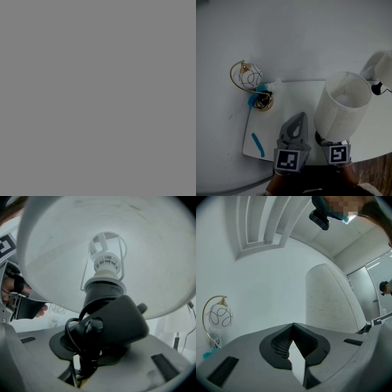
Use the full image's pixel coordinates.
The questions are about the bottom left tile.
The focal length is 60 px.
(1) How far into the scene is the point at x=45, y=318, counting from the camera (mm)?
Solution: About 385 millimeters.
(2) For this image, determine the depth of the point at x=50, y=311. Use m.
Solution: It's 0.433 meters away.
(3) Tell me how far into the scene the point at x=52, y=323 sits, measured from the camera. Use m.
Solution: The point at x=52, y=323 sits about 0.418 meters away.
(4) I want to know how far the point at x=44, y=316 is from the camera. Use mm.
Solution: I'd estimate 382 millimeters.
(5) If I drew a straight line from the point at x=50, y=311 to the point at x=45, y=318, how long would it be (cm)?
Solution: My estimate is 8.4 centimeters.
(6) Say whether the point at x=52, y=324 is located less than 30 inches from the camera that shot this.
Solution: Yes.
